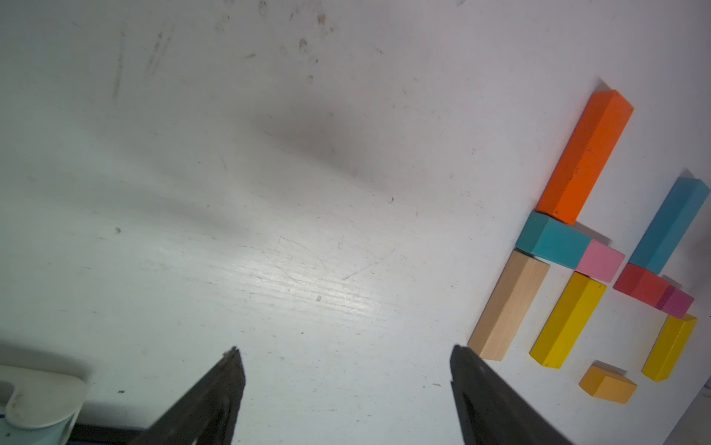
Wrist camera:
viewer distance to pixel [82, 143] (millimetres):
110
sensor-to-white desk at [307, 193] distance (millimetres):
142
the bare wooden block at [507, 303] depth (from camera) (millimetres):
198
sensor-to-pixel [575, 28] distance (millimetres):
161
depth of pixel [67, 346] (millimetres):
129
proximity winner pixel [463, 171] vs pixel [610, 298]:
pixel [463, 171]
farther object (pixel [441, 91] | pixel [145, 68]):
pixel [441, 91]
line length the white desk at [307, 193] to the bare wooden block at [507, 303] (millimetres):
177
